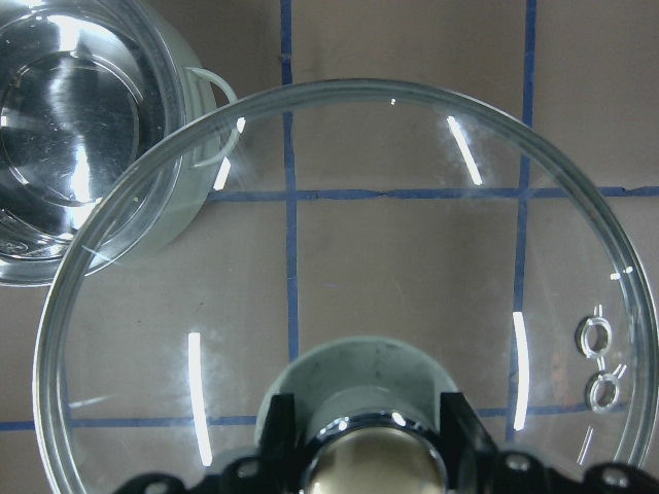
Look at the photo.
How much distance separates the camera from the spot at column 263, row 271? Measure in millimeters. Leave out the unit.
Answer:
488
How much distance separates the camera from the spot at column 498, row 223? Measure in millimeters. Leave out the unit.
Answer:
491
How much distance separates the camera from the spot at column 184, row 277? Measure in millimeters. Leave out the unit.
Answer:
486
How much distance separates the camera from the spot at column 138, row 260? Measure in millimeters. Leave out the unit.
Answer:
480
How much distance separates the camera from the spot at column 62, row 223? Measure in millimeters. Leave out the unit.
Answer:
425
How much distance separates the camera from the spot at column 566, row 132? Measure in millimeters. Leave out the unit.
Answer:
481
